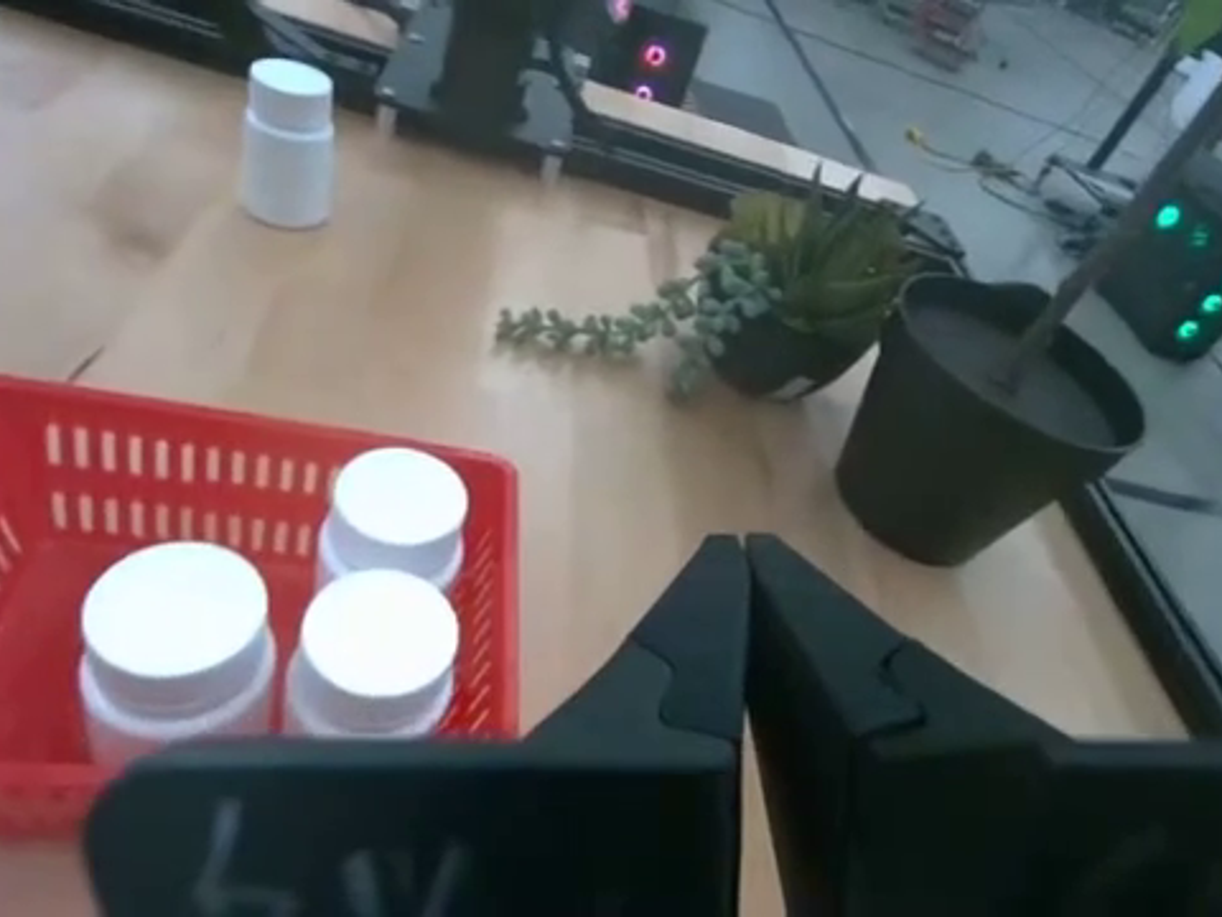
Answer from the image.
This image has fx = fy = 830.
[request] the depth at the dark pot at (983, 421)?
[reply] 327 millimeters
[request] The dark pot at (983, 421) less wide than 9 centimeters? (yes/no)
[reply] No
